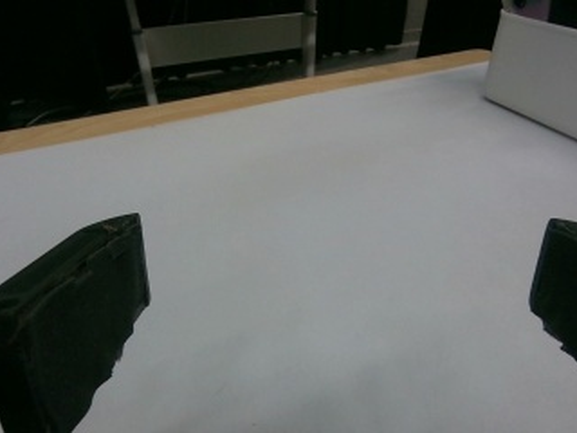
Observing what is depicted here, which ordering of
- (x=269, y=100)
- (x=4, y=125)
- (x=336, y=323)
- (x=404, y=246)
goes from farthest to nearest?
1. (x=4, y=125)
2. (x=269, y=100)
3. (x=404, y=246)
4. (x=336, y=323)

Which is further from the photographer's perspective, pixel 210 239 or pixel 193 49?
pixel 193 49

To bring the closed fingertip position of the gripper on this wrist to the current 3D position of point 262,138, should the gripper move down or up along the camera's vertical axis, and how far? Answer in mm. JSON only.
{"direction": "up", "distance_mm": 83}

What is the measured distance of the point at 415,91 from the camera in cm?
47.5

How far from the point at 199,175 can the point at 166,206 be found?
4.5cm

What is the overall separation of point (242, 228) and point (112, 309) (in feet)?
0.655

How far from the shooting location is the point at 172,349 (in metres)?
0.204

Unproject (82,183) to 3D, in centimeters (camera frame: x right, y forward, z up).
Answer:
(-16.4, 31.6, 2.7)

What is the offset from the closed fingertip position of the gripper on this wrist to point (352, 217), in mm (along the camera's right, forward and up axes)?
(33, 174, 7)

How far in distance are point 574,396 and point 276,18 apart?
5.914 ft

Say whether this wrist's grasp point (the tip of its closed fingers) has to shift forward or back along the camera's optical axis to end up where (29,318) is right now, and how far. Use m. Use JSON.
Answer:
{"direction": "back", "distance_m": 0.056}

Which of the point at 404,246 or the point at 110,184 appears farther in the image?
the point at 110,184

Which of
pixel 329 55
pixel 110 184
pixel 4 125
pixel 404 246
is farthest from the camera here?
pixel 329 55

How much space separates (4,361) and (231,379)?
14.8cm

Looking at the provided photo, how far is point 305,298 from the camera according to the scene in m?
0.229

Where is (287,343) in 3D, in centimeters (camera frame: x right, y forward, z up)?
(0.0, 20.6, -6.7)

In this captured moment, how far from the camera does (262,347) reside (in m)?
0.205

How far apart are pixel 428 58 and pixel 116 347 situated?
26.60 inches

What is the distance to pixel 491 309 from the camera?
0.732 feet

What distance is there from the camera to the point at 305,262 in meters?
0.252

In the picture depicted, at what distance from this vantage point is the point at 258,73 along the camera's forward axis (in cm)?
219.1

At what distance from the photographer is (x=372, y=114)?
420 millimetres

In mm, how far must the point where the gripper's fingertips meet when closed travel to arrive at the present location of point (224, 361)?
117

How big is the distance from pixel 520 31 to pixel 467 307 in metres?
0.322

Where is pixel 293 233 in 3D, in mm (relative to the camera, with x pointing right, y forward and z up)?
(3, 274, -12)

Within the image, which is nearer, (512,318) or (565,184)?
(512,318)

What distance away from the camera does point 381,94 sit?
464 millimetres
